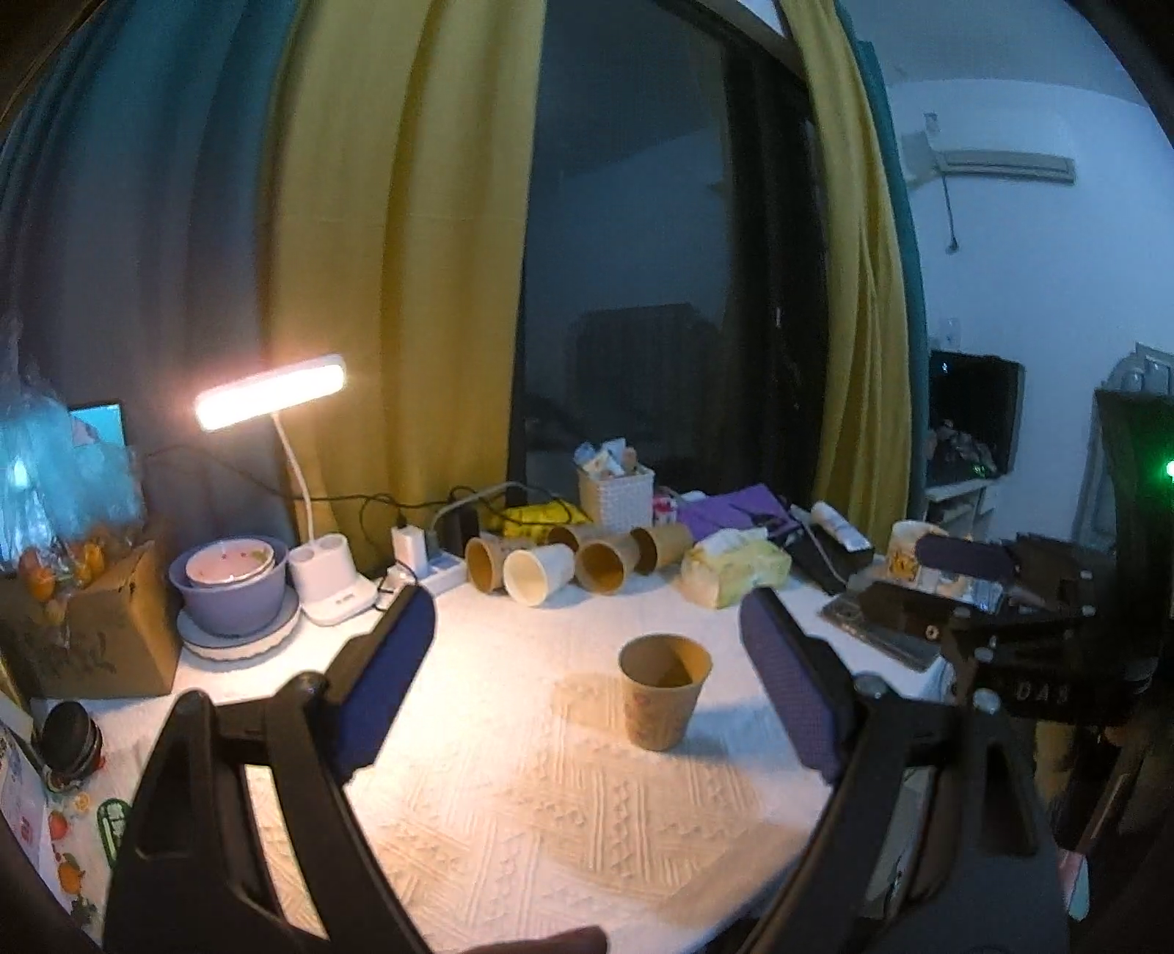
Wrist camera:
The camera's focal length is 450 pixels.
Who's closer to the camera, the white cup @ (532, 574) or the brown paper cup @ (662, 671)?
The brown paper cup.
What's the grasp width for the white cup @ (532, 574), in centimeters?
9.2 cm.
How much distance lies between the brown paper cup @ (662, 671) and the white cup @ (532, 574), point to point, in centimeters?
23.1 cm.
